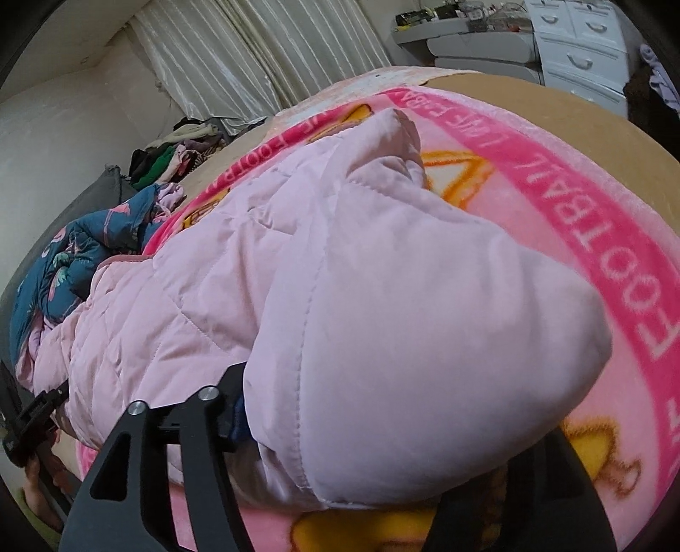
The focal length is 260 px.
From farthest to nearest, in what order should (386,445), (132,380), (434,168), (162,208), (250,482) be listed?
(162,208) > (434,168) > (132,380) > (250,482) > (386,445)

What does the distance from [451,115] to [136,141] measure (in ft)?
10.248

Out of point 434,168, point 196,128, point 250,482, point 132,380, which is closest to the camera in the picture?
point 250,482

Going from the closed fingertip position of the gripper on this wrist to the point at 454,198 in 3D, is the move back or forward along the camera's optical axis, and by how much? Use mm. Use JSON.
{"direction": "forward", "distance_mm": 83}

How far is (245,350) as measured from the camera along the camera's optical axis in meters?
0.114

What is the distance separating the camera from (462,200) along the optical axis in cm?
20.6

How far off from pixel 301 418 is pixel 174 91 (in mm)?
3058

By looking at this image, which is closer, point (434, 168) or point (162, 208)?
point (434, 168)

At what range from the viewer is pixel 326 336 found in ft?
0.218

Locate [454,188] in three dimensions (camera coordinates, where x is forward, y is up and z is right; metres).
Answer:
(0.220, 0.086, 0.110)

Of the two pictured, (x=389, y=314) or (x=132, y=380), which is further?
(x=132, y=380)

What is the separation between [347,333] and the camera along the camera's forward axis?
0.064 meters

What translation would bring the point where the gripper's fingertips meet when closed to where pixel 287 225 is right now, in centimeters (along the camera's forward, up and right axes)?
(1.6, 6.7, -3.0)

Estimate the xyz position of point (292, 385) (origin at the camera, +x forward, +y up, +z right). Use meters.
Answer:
(0.066, -0.029, -0.012)

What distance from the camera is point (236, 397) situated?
0.076 metres

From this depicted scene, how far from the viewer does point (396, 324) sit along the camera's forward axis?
0.197 ft

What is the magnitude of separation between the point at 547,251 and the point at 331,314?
168 mm

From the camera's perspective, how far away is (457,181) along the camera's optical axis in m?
0.224

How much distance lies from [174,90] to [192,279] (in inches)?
115.94

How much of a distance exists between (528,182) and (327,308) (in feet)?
0.765

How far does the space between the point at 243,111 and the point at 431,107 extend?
255.5cm

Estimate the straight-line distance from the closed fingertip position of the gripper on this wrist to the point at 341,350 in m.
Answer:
0.069

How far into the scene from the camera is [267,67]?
180.3 cm

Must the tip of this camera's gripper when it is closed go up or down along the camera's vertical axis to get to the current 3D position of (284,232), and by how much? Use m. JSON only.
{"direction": "up", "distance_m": 0.062}

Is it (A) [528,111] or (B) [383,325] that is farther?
(A) [528,111]

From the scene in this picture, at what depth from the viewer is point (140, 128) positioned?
190.6 cm

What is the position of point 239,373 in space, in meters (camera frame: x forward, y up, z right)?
(0.088, -0.035, -0.037)
